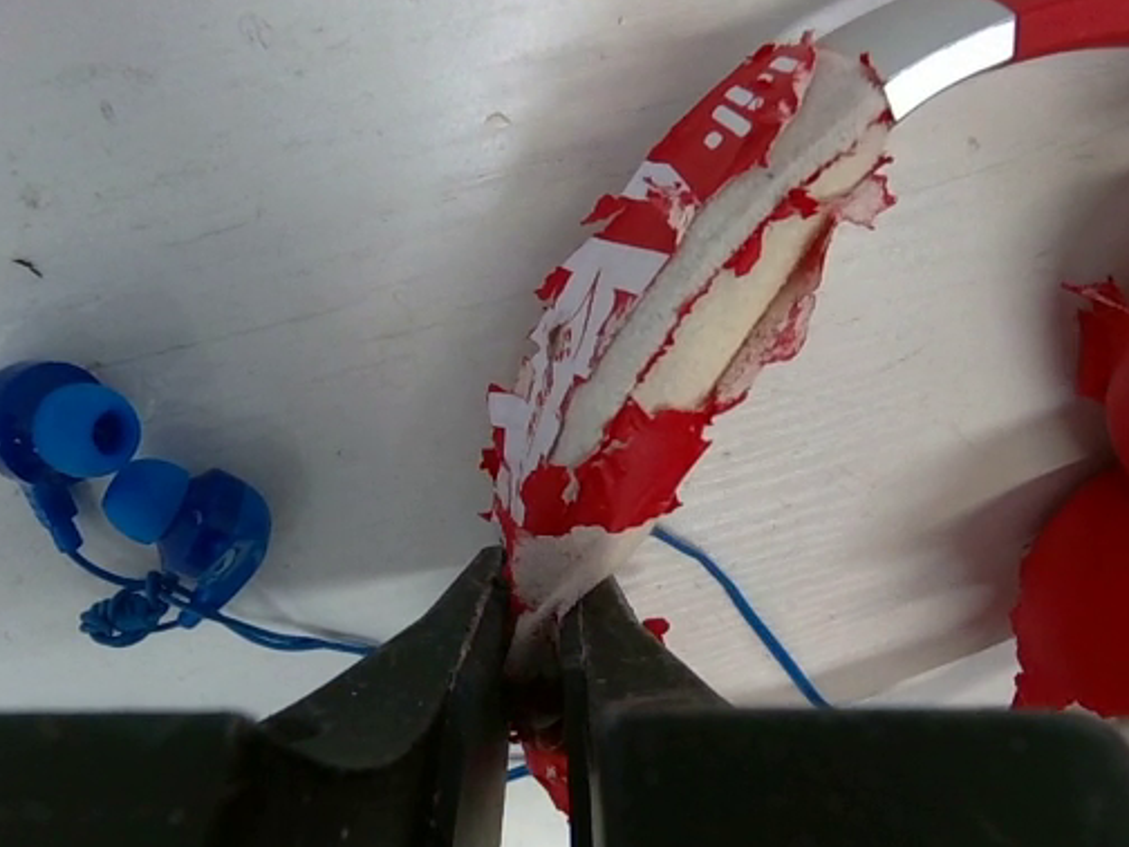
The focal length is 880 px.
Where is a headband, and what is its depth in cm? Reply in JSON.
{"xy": [659, 355], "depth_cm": 10.5}
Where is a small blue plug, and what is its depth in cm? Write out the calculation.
Position in the image: (99, 464)
Edge pixels: (12, 478), (118, 393)
Size in pixels = √((118 - 12)² + (478 - 393)²) = 136 px
Actual size ≈ 1.7 cm
Distance from the camera = focal length · actual size / size in pixels = 880 · 1.7 / 136 = 11.0 cm
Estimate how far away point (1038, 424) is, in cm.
17.0
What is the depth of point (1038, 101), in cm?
13.0
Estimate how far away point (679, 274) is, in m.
0.10
